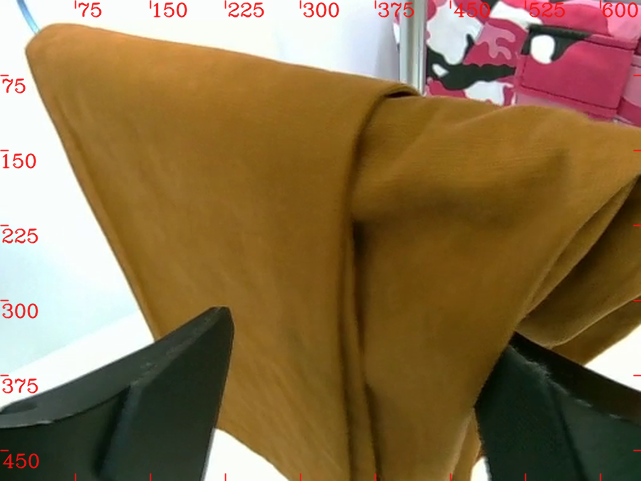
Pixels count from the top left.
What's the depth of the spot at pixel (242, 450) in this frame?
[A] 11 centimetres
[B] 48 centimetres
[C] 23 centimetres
[B]

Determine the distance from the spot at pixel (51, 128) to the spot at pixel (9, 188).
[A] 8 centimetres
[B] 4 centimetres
[A]

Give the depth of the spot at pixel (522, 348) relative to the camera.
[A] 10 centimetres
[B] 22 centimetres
[A]

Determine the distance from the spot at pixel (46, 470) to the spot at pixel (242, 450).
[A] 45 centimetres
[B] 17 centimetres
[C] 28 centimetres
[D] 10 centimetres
[A]

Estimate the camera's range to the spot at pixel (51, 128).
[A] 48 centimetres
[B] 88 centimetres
[A]

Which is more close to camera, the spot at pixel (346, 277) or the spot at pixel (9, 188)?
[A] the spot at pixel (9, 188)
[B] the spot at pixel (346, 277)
[B]

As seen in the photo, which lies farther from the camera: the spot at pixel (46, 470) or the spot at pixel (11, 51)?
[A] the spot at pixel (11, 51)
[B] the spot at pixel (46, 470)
[A]

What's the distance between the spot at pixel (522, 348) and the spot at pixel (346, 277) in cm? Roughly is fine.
4 centimetres

